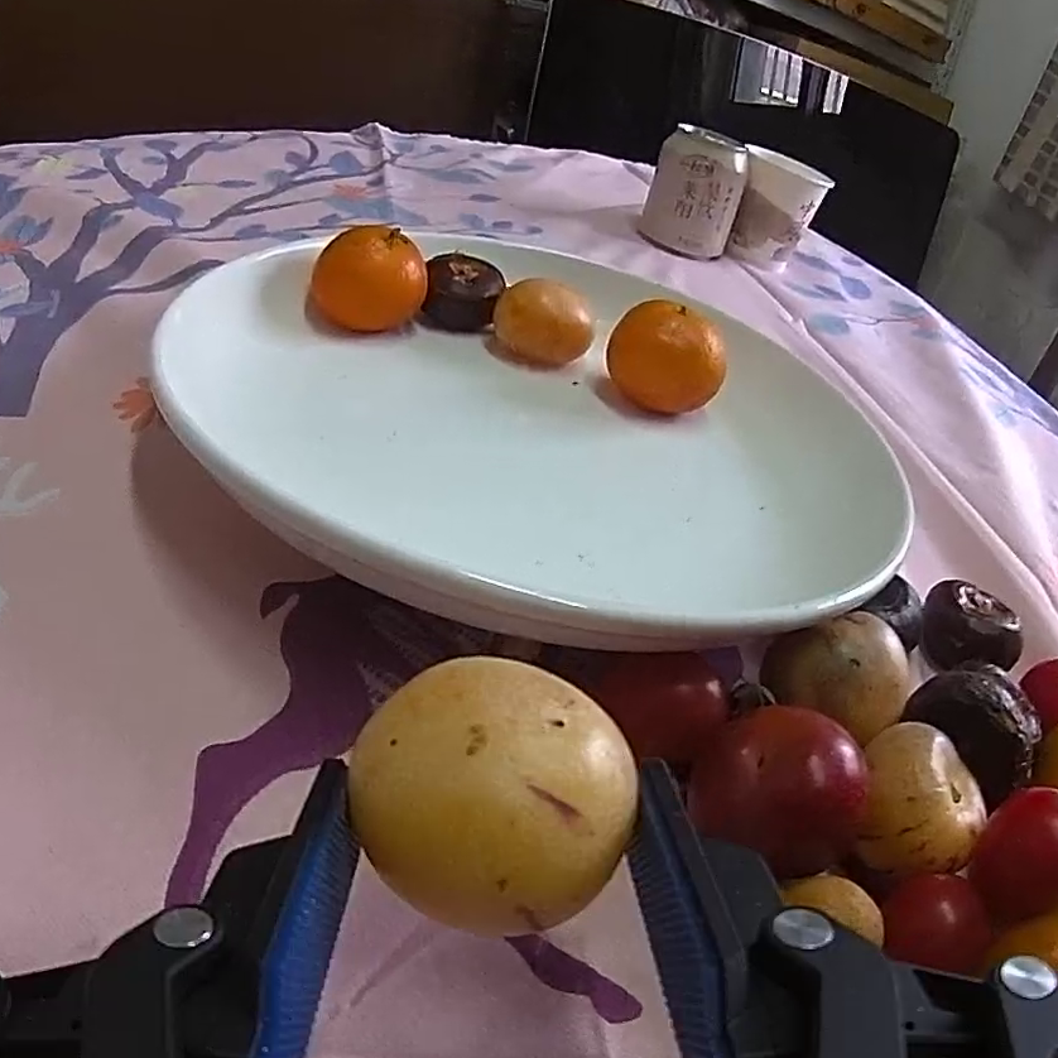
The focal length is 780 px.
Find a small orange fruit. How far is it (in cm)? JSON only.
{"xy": [665, 354], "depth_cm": 27.3}
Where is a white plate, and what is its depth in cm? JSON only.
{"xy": [470, 485], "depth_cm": 23.3}
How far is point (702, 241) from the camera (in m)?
0.496
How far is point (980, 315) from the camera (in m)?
1.379
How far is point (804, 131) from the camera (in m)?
1.160
